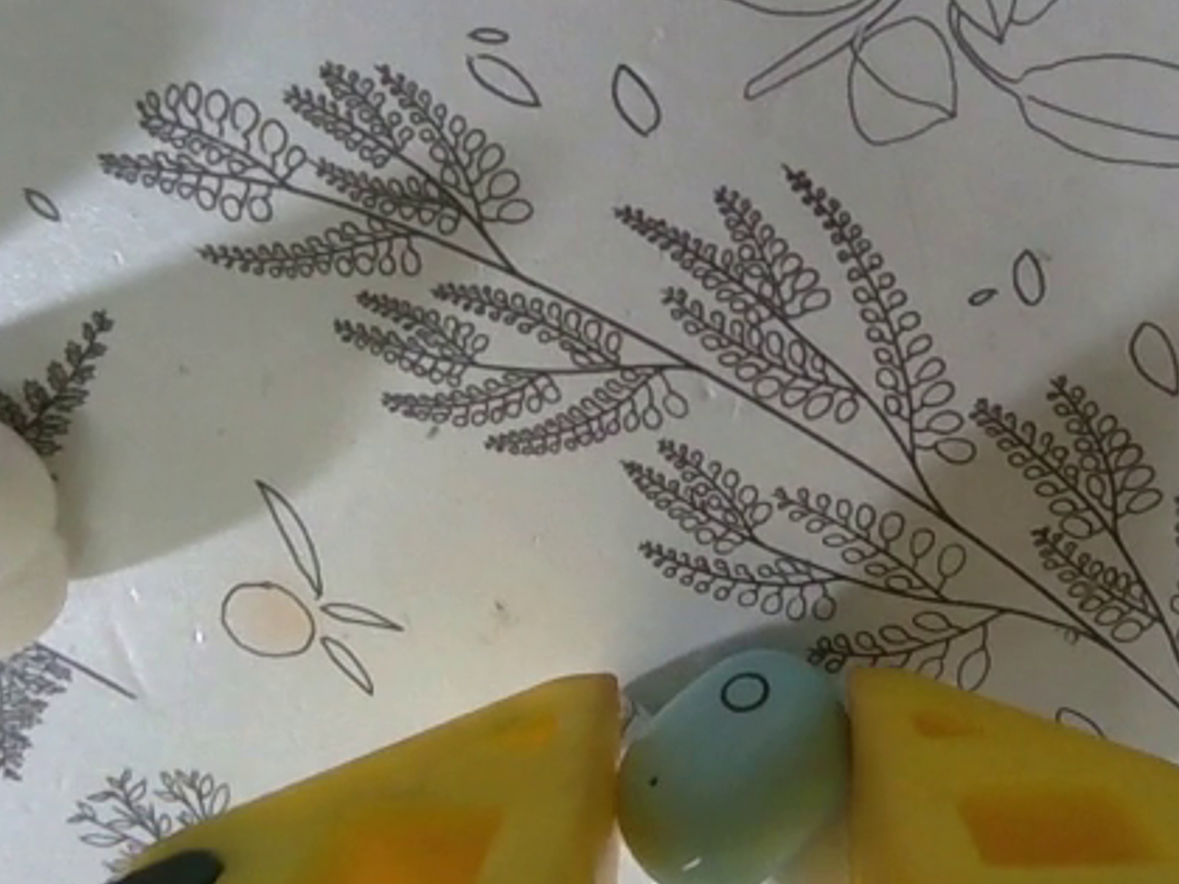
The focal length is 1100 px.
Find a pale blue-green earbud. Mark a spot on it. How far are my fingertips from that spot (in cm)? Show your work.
Where the fingertips would meet: pixel (732, 725), depth ≈ 9.3 cm
Pale blue-green earbud: pixel (731, 778), depth ≈ 8.5 cm
Forward = object depth − fingertip depth = 8.5 − 9.3 = -0.8 cm
Right of the fingertips ≈ 0.0 cm
Down from the fingertips ≈ 0.1 cm
Total distance = √(forward² + right² + down²) = √((-0.8)² + 0.0² + 0.1²) = 0.8 cm
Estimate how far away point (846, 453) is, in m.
0.09
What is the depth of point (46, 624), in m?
0.09
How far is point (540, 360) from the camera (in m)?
0.09
